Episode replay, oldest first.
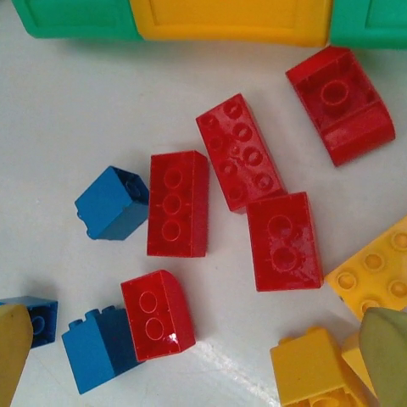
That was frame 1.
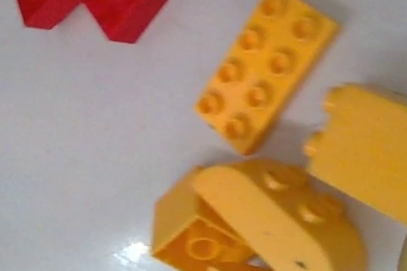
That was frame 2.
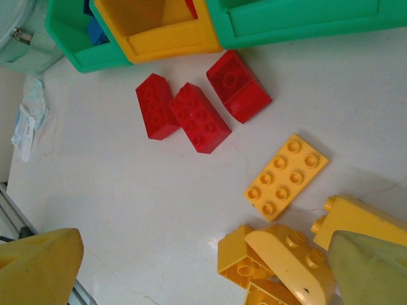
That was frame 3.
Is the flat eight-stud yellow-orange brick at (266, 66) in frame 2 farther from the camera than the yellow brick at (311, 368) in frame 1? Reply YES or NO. YES
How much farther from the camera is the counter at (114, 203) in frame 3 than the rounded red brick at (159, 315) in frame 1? 13 cm
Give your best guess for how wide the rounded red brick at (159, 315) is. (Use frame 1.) 4 cm
